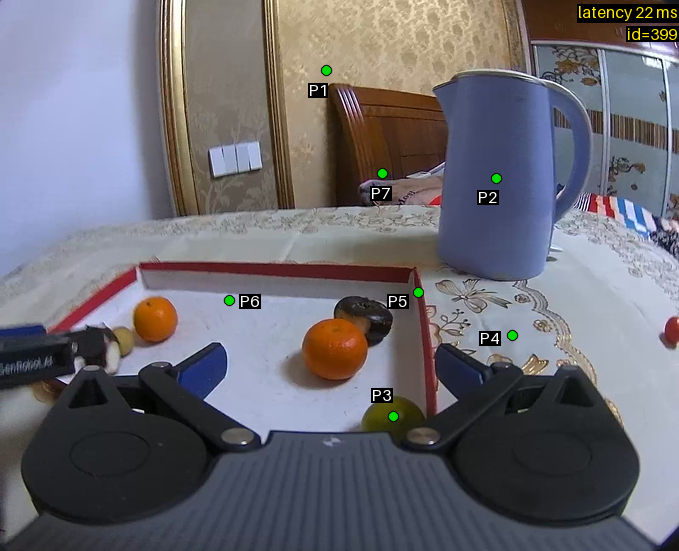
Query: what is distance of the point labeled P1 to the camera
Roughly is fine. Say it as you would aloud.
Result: one hundred eight centimetres
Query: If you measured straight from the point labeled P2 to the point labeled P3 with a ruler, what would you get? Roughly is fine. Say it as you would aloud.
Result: twenty-six centimetres
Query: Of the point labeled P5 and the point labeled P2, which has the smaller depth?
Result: the point labeled P5
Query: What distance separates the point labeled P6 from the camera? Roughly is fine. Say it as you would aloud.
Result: thirty-one centimetres
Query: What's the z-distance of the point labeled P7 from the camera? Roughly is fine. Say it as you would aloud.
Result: one hundred twenty centimetres
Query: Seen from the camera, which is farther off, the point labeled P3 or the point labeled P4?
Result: the point labeled P4
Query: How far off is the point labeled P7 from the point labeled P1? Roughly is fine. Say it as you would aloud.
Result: forty-eight centimetres
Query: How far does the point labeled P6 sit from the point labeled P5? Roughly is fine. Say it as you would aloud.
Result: eighteen centimetres
